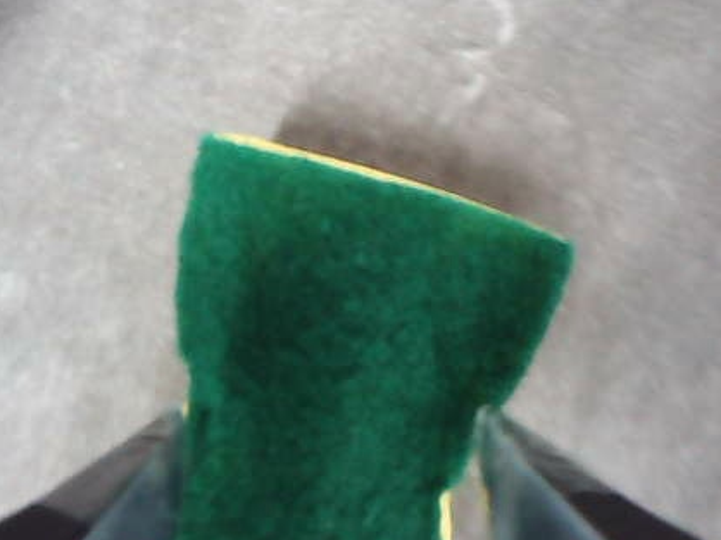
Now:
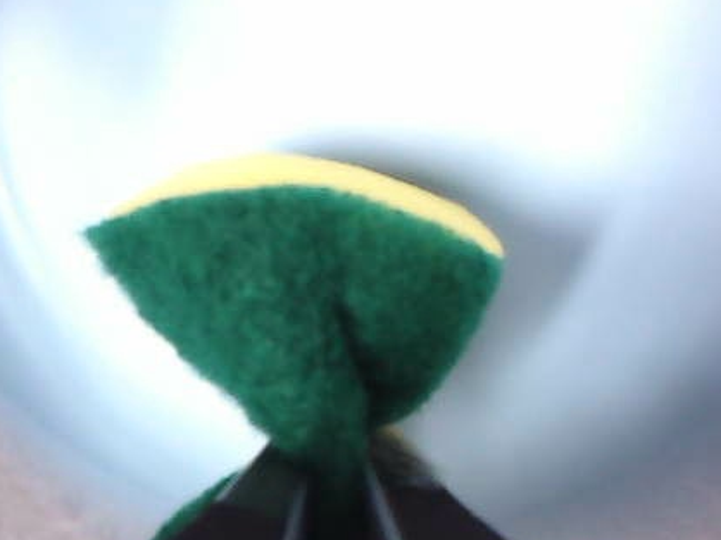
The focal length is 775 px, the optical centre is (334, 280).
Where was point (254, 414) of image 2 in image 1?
moved
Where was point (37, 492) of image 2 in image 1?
out of view
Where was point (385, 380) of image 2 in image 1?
moved
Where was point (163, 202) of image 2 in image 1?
moved
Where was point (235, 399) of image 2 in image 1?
moved
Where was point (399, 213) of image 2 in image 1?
moved
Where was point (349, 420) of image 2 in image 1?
on the gripper
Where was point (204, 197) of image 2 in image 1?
moved
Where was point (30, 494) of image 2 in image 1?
out of view
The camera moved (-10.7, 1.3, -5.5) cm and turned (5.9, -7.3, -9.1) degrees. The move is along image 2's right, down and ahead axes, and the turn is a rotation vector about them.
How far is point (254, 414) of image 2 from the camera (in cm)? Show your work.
Same point in image 1: it moved, so can't triangulate
Depth ≈ 11.4 cm
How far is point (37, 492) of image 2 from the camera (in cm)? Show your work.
Same point in image 1: out of view, so can't triangulate
Depth ≈ 26.0 cm
